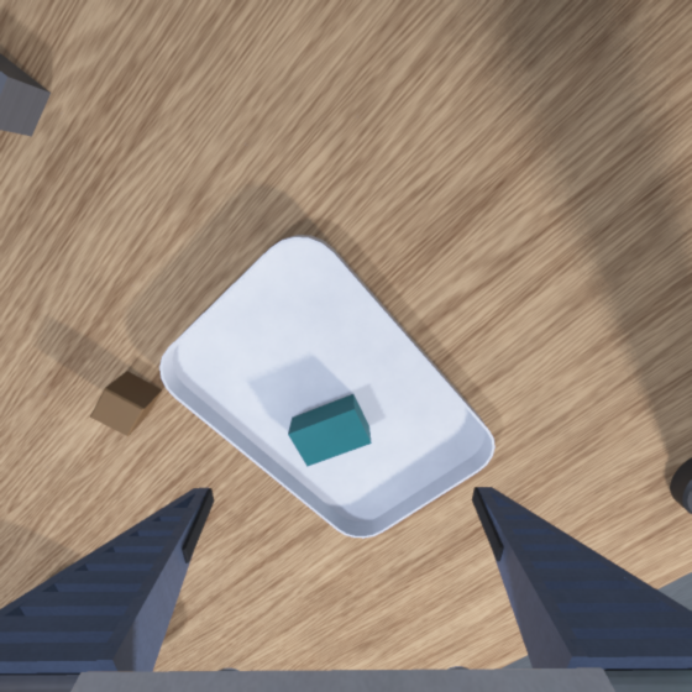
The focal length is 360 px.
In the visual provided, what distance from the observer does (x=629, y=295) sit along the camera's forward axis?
1.086 ft

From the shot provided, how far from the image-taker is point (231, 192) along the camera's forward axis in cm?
29.6

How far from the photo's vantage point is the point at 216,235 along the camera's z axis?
0.309 metres

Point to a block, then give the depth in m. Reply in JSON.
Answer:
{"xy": [125, 403], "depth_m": 0.327}

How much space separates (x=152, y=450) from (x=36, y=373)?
0.135 metres

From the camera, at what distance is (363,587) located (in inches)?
18.88

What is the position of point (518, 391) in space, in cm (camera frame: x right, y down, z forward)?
(17.8, 4.7, 36.8)

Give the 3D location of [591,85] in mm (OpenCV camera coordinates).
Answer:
(186, -197, 270)

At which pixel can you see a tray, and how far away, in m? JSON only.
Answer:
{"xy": [314, 361], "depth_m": 0.351}

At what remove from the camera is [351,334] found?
340 mm

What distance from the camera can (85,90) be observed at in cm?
26.9

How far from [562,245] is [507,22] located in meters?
0.172

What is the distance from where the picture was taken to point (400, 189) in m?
0.296

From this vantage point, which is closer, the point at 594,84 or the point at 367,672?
the point at 367,672

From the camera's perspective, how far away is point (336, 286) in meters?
0.323

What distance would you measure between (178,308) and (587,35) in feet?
1.278

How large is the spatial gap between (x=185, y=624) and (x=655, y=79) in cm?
79.1

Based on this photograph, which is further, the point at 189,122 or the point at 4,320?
the point at 4,320

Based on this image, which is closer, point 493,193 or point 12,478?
point 493,193
